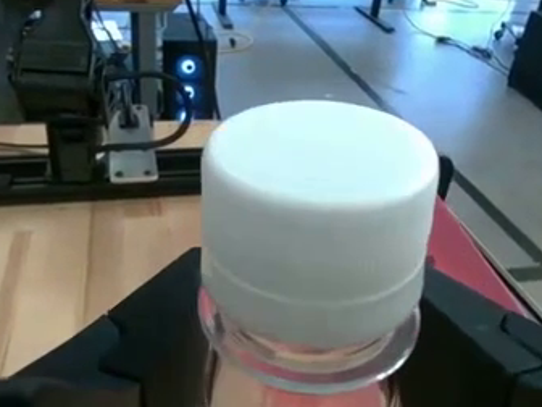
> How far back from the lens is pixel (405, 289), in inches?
2.4 inches
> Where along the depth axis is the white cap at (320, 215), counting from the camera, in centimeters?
5.4 centimeters
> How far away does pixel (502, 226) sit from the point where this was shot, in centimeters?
212.0 centimeters
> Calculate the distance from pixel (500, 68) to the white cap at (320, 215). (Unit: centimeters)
419.1 centimeters
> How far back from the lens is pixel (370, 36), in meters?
4.214 meters
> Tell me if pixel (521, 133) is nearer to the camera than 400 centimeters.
Yep
